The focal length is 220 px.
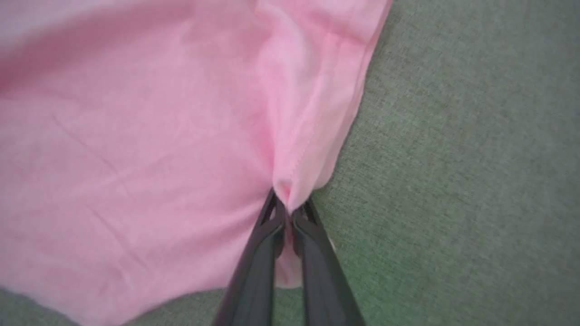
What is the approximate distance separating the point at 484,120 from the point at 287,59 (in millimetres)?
107

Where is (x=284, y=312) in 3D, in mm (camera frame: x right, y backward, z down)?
(-2, -94, 64)

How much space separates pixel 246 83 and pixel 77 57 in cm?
8.0

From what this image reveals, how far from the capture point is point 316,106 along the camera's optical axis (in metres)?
0.096

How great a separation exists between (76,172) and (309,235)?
10.2 cm

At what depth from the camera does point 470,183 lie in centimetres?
10.8

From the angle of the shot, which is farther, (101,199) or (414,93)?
(414,93)

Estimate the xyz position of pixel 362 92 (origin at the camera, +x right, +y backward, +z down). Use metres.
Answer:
(0.036, -0.109, -0.034)

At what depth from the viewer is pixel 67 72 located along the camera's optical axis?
3.93 inches

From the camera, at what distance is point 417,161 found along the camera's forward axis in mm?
107

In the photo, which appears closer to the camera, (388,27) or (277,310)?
(277,310)

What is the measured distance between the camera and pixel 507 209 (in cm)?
10.8

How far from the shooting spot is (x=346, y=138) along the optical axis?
106 mm

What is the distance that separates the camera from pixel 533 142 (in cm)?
11.6

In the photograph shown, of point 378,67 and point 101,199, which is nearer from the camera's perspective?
point 101,199

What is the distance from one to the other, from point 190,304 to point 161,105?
87mm

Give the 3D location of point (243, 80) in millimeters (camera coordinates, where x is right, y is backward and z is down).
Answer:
(-21, -104, -38)

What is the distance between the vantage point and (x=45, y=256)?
8.5cm

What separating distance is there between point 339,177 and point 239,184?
0.147 feet

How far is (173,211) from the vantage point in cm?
9.3

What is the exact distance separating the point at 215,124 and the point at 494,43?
16.6cm
